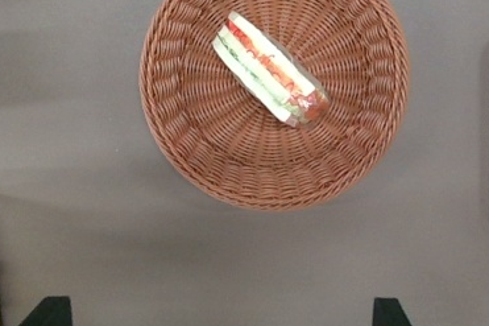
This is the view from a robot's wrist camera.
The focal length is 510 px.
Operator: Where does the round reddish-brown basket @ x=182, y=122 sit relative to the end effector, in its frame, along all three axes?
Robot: My fingers reach the round reddish-brown basket @ x=182, y=122 once I move 81 mm to the left, 2 mm up and 440 mm forward.
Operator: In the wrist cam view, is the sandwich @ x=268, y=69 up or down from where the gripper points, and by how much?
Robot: Measured in the wrist cam image, the sandwich @ x=268, y=69's vertical distance from the end effector's aim line is 65 mm up.
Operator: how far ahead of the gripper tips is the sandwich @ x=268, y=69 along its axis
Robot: Counting only the direction the gripper points, the sandwich @ x=268, y=69 is ahead of the jaw tips by 362 mm.
